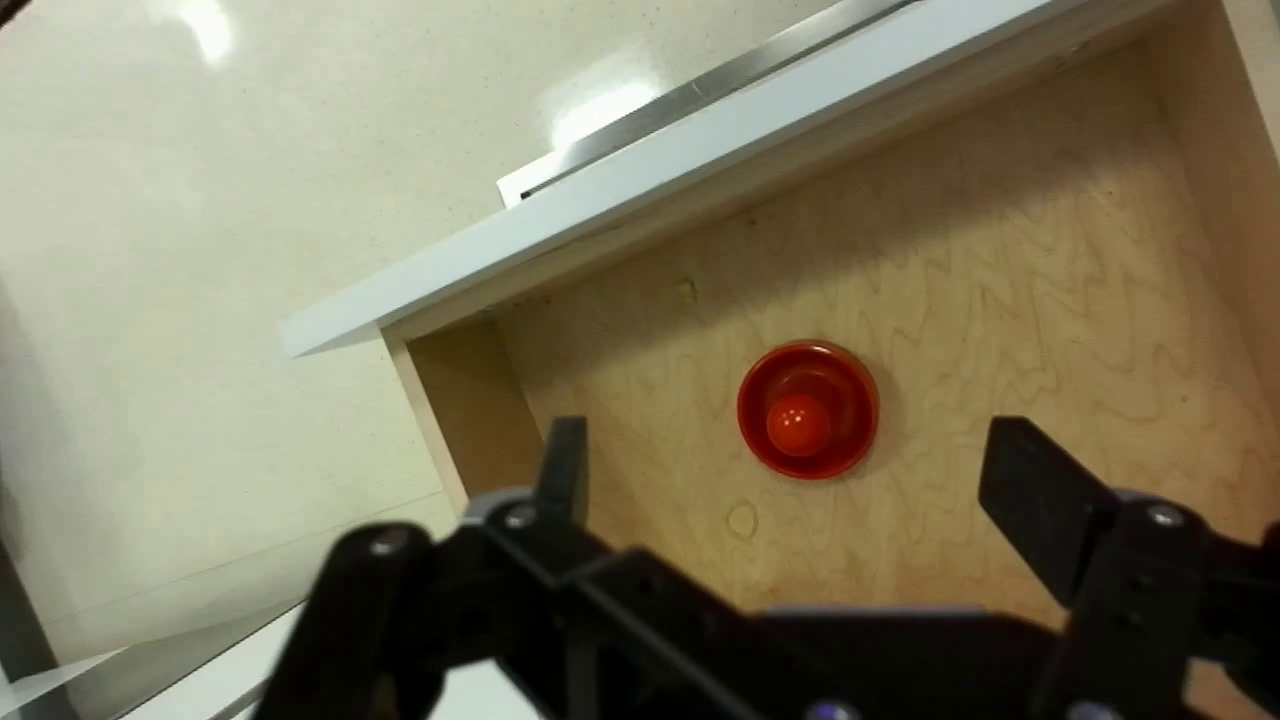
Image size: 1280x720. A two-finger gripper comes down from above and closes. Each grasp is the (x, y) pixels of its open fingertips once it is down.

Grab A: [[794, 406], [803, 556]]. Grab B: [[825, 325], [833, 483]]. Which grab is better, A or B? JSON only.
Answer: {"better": "B", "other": "blocked"}

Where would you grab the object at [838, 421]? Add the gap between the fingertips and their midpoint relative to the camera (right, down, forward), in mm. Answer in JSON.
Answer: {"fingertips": [[736, 368], [886, 445]], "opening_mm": 90, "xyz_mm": [90, 23, 402]}

